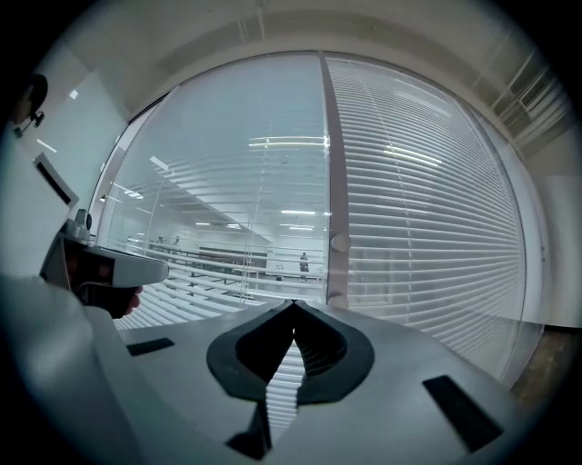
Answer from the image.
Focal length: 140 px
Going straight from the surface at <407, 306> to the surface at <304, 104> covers 21.4 inches.
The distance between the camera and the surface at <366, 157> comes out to 9.8 inches.
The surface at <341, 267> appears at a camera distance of 8.1 inches.
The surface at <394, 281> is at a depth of 7.9 inches.
